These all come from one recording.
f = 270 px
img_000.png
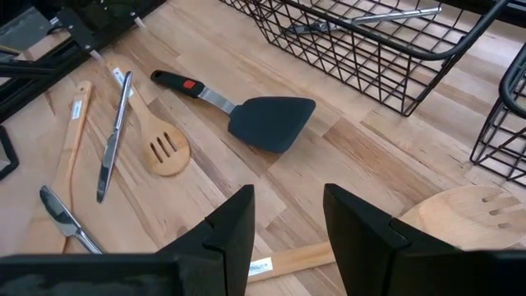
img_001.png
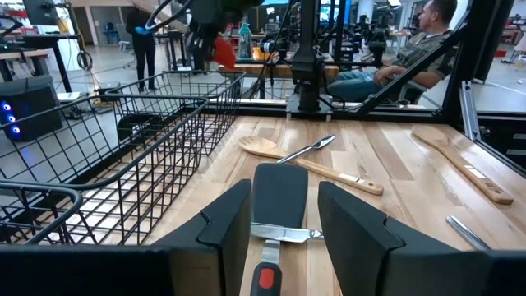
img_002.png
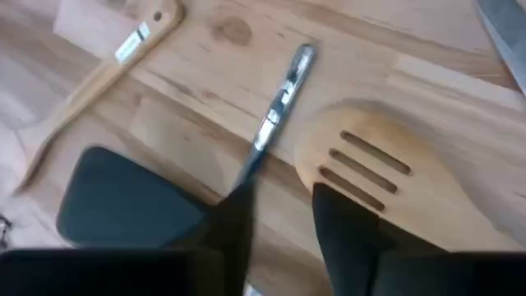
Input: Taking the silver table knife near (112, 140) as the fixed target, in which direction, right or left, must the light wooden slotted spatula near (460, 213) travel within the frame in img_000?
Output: left
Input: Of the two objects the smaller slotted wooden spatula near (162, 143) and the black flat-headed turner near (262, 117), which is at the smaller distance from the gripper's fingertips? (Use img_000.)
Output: black flat-headed turner
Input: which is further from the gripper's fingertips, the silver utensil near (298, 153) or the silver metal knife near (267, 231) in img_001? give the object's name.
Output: silver utensil
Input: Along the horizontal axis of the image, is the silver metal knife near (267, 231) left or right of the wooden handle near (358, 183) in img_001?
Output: left
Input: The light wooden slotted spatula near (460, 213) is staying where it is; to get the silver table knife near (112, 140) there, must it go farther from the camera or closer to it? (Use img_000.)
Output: closer
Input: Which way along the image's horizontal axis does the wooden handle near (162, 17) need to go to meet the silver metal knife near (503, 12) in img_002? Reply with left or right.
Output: right
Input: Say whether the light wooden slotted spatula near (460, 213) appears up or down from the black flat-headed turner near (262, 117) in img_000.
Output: down
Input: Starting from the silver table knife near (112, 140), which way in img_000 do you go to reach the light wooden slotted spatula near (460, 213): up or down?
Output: down
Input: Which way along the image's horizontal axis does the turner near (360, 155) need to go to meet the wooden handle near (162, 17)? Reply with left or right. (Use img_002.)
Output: left
